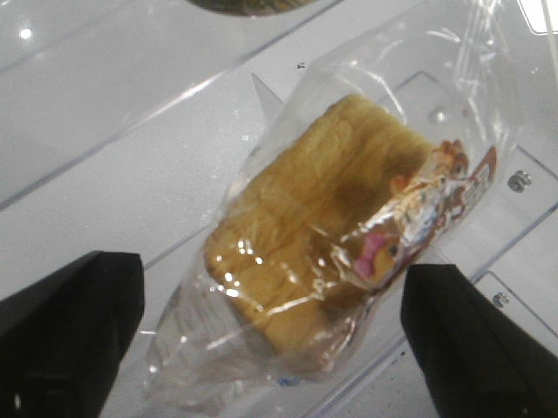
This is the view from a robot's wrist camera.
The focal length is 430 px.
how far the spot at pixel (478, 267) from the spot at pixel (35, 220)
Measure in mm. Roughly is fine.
about 315 millimetres

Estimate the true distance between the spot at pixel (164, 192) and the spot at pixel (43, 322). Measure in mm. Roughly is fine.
about 250 millimetres

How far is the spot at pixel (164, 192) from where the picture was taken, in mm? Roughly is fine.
about 322 millimetres

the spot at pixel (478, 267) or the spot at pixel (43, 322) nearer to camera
the spot at pixel (43, 322)

